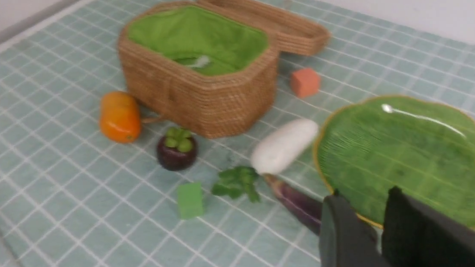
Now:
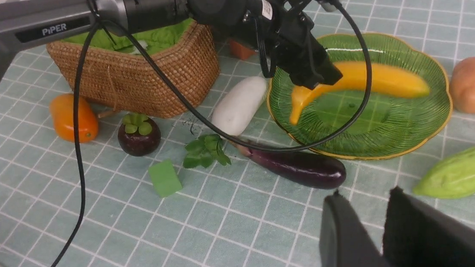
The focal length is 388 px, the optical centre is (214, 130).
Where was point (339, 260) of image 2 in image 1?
on the gripper
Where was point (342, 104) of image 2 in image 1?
[390, 168]
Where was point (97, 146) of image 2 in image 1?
[133, 150]
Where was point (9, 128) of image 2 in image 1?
[55, 110]
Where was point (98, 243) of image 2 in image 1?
[106, 250]
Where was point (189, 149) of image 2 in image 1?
[221, 176]
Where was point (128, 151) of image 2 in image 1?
[161, 163]
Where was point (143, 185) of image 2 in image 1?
[166, 201]
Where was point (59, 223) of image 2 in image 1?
[75, 218]
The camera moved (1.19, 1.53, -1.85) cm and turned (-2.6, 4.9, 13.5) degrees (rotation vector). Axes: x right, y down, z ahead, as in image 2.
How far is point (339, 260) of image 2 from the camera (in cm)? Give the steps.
Match in image 1: it moves with the camera, so can't triangulate
Depth: about 8.2 cm
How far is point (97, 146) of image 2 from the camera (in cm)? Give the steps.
Match in image 1: (133, 150)
Lens distortion: small
With the camera's turn undone = (133, 150) rotated by (2.6, -4.9, -13.5) degrees = (103, 155)
Shift in y = 155 - 146 = 9 px, too small to triangulate
Depth: about 64.6 cm
